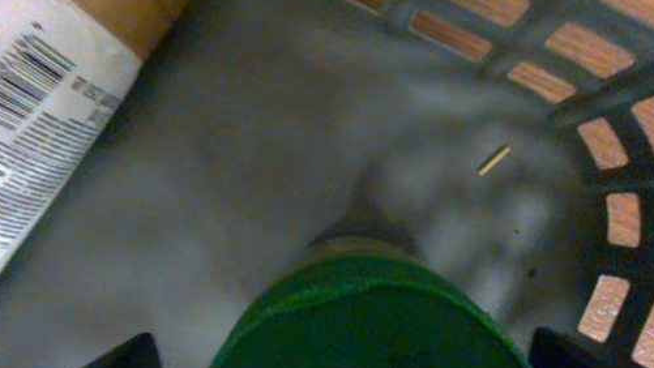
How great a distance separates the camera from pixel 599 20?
9.7 cm

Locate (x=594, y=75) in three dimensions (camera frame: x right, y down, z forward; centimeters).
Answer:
(7.4, -3.0, 11.4)

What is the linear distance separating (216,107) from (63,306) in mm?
91

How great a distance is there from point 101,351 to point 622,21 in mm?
188

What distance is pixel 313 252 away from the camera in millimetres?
142

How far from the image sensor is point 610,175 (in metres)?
0.13

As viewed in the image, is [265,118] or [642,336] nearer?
[642,336]

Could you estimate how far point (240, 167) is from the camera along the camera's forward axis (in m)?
0.15

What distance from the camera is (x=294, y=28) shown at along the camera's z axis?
0.15 meters

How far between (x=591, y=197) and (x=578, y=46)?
0.05 m

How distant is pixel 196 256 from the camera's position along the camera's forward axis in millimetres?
154

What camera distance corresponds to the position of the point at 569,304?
0.14m

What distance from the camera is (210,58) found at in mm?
154

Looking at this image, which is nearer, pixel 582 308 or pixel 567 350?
pixel 567 350

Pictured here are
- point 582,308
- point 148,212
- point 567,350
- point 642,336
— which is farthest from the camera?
point 148,212

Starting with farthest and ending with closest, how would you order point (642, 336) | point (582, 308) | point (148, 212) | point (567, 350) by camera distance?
point (148, 212) > point (582, 308) > point (642, 336) > point (567, 350)

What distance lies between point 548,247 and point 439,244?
3.9 centimetres

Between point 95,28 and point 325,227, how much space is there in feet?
0.30

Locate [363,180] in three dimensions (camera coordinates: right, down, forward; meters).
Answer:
(0.013, -0.001, 0.152)

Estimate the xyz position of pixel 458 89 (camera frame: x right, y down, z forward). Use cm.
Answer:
(4.7, -3.3, 14.9)

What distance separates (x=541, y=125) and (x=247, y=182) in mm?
105

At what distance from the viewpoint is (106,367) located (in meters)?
0.08

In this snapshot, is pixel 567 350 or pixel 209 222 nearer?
pixel 567 350
